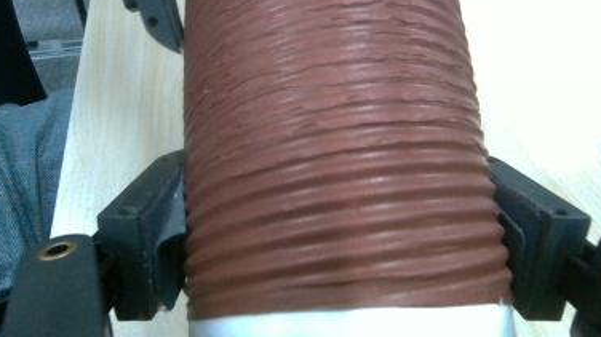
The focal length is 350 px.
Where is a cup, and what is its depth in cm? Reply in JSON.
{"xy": [330, 152], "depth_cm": 5.5}
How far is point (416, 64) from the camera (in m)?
0.061
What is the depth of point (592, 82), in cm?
25.7
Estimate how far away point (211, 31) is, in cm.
7.0
